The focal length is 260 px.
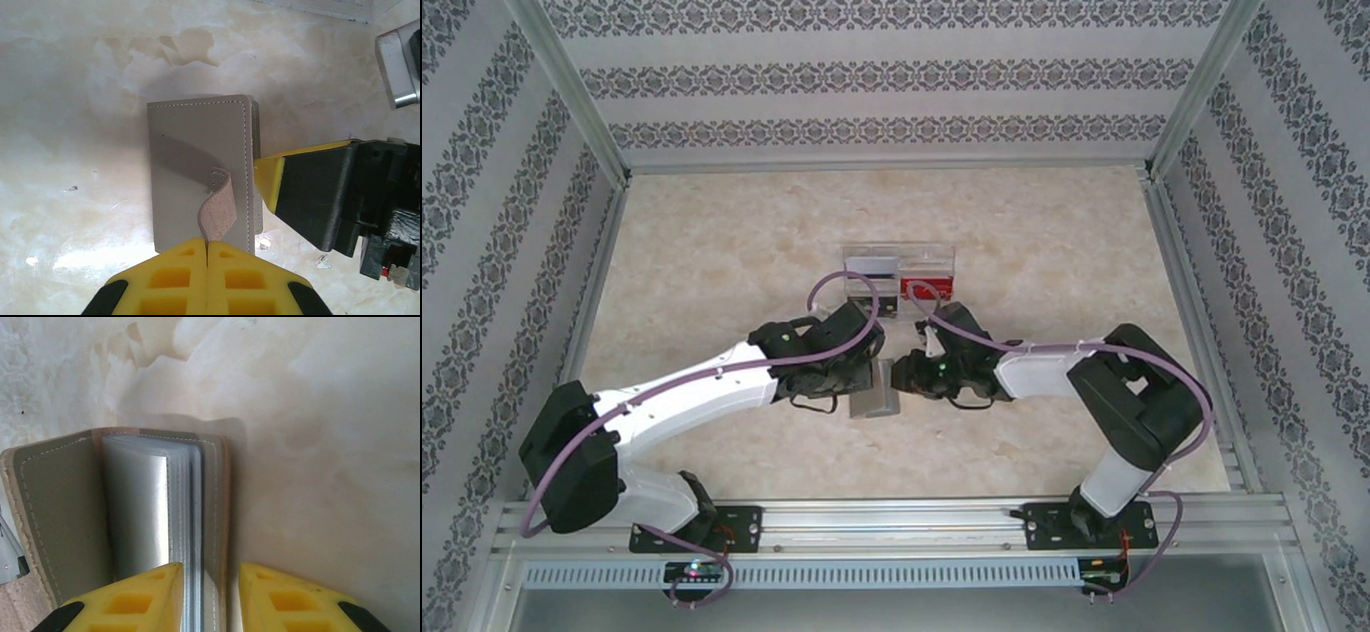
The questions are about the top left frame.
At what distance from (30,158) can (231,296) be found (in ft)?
0.54

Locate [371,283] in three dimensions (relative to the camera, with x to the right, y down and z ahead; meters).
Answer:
(0.159, 0.119, 0.246)

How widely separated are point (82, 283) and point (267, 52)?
21.9 centimetres

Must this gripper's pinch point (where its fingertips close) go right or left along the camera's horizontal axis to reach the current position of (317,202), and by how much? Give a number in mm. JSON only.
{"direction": "right", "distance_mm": 60}

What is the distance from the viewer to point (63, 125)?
0.17 meters

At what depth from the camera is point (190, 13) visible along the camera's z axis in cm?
18.4

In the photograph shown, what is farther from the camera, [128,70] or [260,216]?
[260,216]

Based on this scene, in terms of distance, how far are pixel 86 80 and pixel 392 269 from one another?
0.20 m

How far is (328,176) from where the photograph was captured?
0.14 metres

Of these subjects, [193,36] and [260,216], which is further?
[260,216]

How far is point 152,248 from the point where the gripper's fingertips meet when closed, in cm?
11.0

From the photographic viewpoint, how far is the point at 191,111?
0.15 metres

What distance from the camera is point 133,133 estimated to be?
0.18 meters

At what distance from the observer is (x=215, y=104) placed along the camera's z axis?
142mm

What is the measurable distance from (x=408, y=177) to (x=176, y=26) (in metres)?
0.17

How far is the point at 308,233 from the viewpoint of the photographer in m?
0.14

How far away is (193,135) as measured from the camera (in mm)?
150

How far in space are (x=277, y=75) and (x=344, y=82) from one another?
65 millimetres

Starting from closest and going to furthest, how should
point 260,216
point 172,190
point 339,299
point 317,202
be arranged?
point 317,202
point 172,190
point 260,216
point 339,299

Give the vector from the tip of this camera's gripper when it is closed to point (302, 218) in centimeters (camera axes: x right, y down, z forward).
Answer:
(5.4, -0.1, 5.2)

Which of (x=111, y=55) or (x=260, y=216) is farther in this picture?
(x=260, y=216)

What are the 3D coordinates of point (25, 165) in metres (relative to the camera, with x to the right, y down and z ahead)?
(-0.117, 0.004, 0.166)

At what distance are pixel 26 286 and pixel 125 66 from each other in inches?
6.39

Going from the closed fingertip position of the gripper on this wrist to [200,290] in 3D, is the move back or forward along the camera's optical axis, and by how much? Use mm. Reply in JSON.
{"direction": "back", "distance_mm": 34}

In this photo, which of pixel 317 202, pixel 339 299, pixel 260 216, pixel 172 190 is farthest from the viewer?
pixel 339 299

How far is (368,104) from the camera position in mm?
229

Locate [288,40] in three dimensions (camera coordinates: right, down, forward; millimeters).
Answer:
(66, -95, 205)
